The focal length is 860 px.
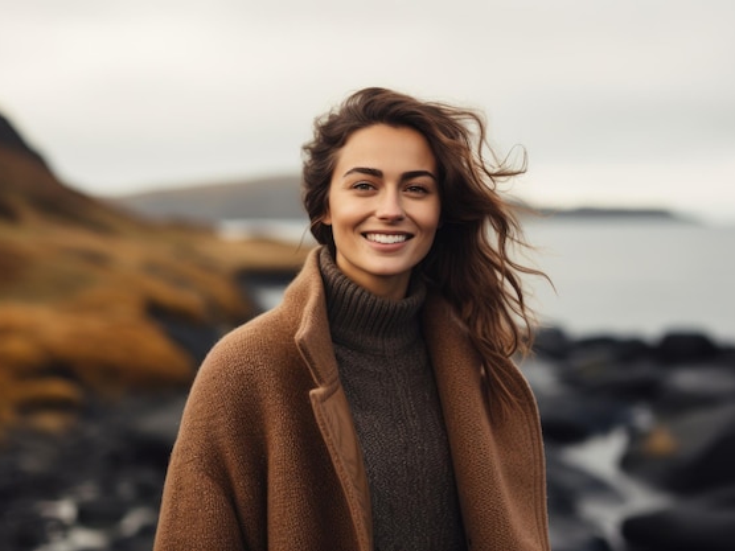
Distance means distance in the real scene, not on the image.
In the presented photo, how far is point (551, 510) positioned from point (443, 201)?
8732mm

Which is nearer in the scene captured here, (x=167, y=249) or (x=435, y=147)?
(x=435, y=147)

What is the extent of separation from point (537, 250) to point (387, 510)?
121 centimetres

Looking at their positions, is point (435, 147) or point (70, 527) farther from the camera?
point (70, 527)

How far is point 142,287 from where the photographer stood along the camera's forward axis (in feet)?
69.2

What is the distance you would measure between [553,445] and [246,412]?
569 inches

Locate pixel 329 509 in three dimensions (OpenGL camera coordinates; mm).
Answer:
(-117, -727, -2677)

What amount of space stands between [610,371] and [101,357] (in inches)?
562

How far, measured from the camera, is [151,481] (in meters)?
11.9

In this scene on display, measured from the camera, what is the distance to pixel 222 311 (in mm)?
25143

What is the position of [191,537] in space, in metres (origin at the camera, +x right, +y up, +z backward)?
(-0.52, -0.78, -2.56)

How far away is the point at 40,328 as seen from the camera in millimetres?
16372

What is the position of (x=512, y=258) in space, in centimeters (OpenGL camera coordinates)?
(59, 7, -354)

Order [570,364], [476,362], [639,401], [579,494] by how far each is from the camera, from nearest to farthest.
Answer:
[476,362] → [579,494] → [639,401] → [570,364]

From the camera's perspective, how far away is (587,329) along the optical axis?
50.1 meters

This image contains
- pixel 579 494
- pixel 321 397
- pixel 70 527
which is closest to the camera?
pixel 321 397

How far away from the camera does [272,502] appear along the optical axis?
8.53ft

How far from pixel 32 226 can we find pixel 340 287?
21.0 m

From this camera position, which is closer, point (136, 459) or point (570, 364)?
point (136, 459)

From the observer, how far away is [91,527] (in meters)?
10.2

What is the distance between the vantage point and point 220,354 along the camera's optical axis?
2.65 m

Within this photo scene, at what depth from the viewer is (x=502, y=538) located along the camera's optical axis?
3025 millimetres

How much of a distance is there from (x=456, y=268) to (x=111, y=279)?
18.4 metres
